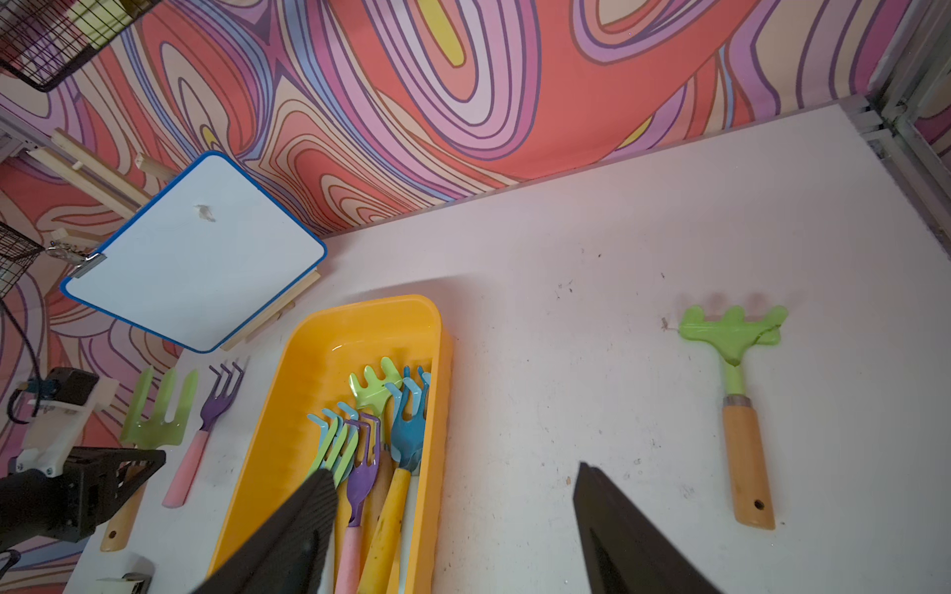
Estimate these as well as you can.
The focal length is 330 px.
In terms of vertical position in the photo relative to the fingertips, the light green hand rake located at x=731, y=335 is further up.
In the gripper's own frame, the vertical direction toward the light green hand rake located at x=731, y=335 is down.
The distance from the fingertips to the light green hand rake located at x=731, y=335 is 334 millimeters.
